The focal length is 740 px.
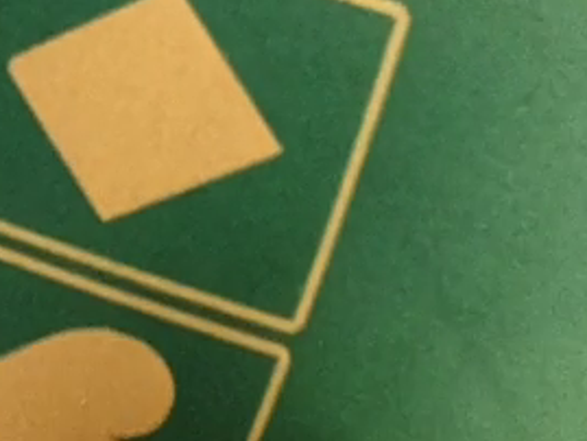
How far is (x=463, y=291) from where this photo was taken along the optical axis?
9.5 centimetres

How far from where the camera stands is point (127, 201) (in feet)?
0.301

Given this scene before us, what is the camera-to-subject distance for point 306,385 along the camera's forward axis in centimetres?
9.8

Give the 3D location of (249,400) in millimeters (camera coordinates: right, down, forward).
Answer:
(-6, 24, 98)

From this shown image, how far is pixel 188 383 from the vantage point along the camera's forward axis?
0.098 meters

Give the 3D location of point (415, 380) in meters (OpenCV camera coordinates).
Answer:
(0.017, 0.022, 0.098)

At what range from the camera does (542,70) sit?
3.51 inches

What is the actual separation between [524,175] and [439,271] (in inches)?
0.64

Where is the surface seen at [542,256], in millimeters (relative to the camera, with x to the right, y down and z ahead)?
(33, 5, 95)

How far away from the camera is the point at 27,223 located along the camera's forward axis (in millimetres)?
92

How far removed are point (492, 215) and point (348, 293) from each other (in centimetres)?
2.1

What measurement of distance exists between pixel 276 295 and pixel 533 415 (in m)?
0.041

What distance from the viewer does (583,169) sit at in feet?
0.302

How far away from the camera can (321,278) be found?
0.310 ft

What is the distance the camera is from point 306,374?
0.320ft

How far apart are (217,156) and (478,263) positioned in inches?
1.43

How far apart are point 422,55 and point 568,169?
0.080 feet

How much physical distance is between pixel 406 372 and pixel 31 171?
0.056 m
